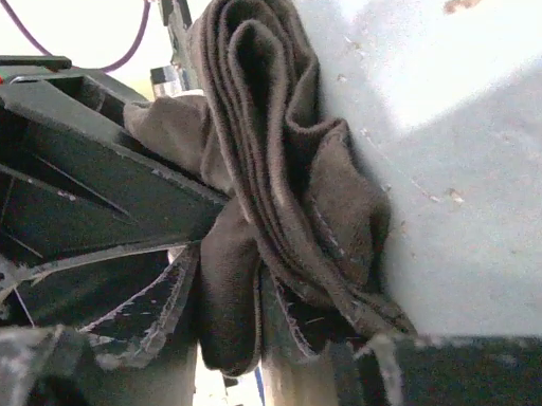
How far into the scene is the black cloth at 247,135, counting from the camera? Measure in cm.
=> Approximately 9.5 centimetres
How big is the sideways gap from the hand to the black cloth at 247,135, and which way? Measure in cm.
=> Right: 0.5 centimetres
